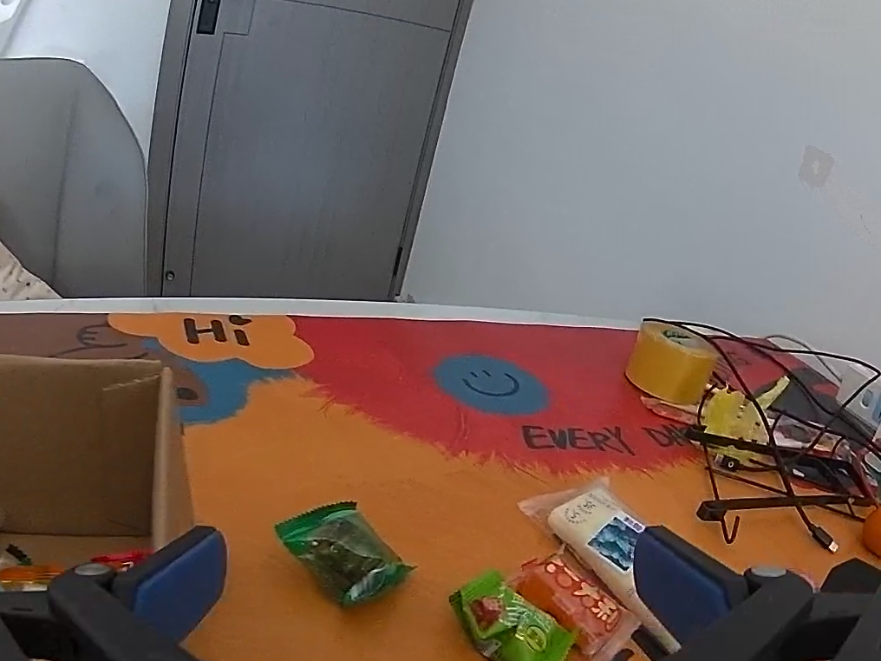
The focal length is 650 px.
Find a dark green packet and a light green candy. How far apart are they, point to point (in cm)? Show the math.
Dark green packet: pixel (344, 562), depth ≈ 28.0 cm
Light green candy: pixel (513, 627), depth ≈ 27.2 cm
Offset across the image ≈ 8.1 cm
Depth offset = 28.0 - 27.2 = 0.8 cm
Straight-line distance = √(offset across the image² + depth offset²) = √(8.1² + 0.8²) = 8.1 cm
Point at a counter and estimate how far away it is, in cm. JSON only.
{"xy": [353, 475], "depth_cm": 37.7}
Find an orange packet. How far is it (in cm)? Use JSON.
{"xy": [578, 601], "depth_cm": 29.6}
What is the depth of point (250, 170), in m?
1.810
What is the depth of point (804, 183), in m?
0.810
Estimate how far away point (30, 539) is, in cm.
25.5
